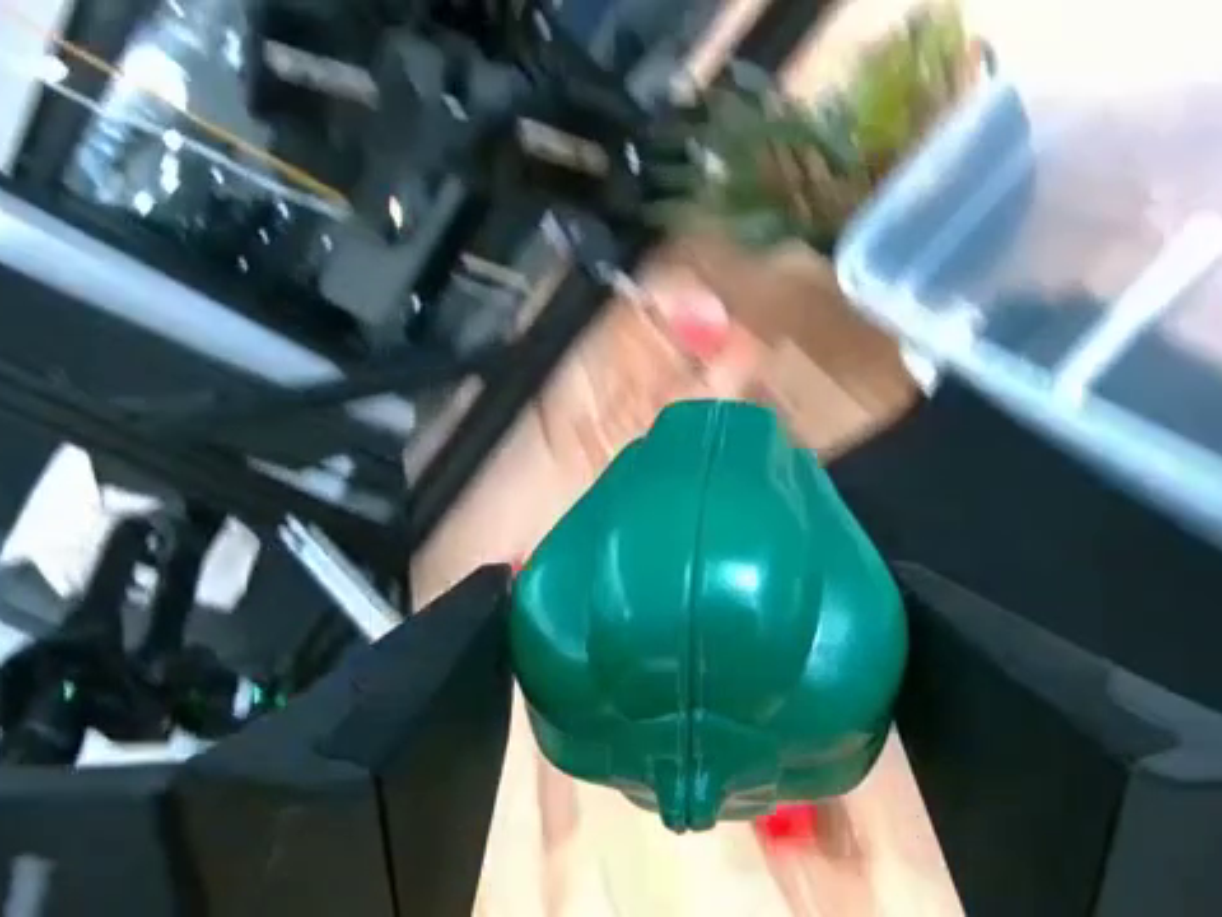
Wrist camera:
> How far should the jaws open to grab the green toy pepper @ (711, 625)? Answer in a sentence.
For the green toy pepper @ (711, 625), the width is 44 mm.
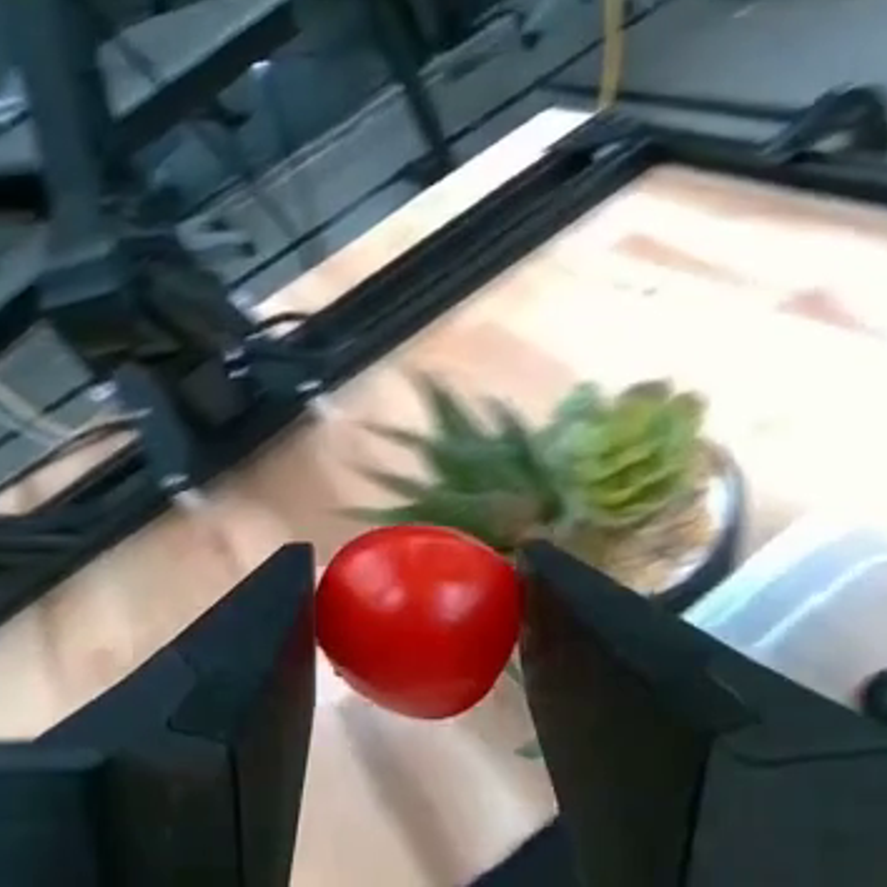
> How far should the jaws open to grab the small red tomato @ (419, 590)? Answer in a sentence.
For the small red tomato @ (419, 590), the width is 24 mm.
